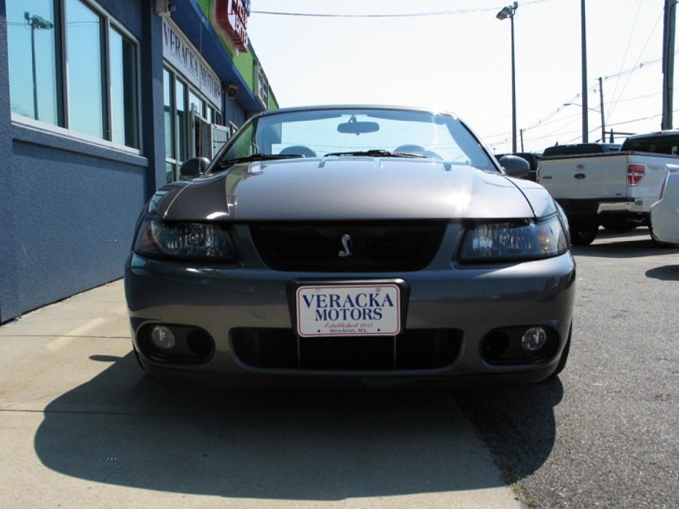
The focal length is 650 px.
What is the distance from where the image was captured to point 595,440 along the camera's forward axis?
2330 millimetres

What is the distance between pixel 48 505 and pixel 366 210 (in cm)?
135

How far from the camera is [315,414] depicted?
8.53 feet

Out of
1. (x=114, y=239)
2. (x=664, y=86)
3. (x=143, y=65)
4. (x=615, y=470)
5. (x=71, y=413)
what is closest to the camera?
(x=615, y=470)

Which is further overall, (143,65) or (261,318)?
(143,65)

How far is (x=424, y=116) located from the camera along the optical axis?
150 inches

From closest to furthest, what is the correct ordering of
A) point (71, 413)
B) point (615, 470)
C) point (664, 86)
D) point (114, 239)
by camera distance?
point (615, 470) → point (71, 413) → point (114, 239) → point (664, 86)

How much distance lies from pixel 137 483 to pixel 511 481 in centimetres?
116

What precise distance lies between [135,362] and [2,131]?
193cm

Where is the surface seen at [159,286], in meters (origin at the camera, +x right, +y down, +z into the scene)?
(-0.63, 0.11, 2.28)

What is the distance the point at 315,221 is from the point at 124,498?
3.47 feet

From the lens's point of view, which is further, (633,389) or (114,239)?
(114,239)

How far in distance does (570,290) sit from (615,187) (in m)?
8.16

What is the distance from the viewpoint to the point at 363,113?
3875mm

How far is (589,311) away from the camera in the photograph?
4753 millimetres

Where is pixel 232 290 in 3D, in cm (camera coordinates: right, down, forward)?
(-36, 12, 218)

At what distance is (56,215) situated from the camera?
16.7 feet

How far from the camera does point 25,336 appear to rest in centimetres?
393

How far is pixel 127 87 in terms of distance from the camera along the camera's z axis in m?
7.63

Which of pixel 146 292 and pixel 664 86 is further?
pixel 664 86

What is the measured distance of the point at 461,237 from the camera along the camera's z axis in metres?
2.26

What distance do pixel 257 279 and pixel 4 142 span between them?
9.57 ft

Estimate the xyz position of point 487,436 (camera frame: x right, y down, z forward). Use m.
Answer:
(0.55, 0.67, 2.41)
